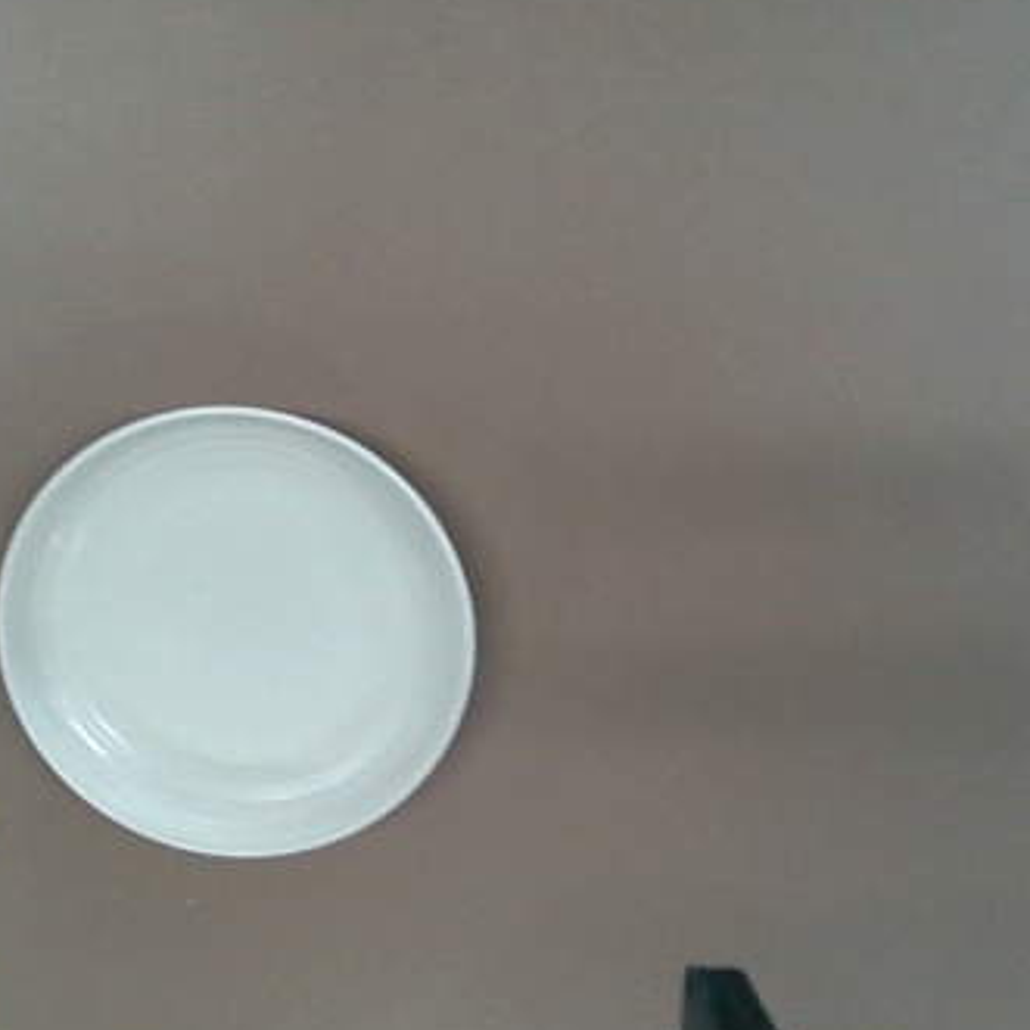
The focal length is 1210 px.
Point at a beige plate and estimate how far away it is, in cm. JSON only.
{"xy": [241, 627], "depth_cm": 51.9}
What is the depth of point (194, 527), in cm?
50.7
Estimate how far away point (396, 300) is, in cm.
48.6
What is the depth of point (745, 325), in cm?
48.6
